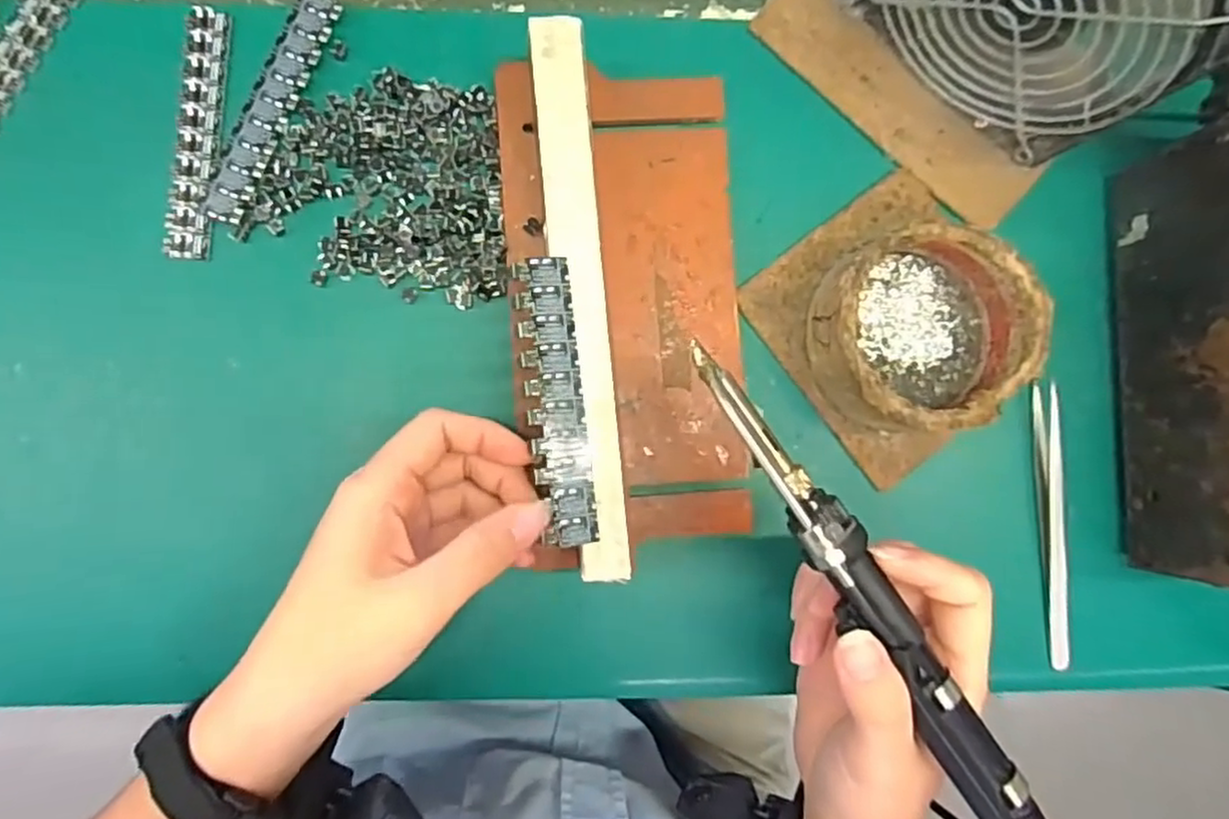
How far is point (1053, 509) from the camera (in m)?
0.310
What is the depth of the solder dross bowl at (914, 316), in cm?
29.7
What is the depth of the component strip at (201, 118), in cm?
30.9
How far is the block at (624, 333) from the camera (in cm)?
29.4
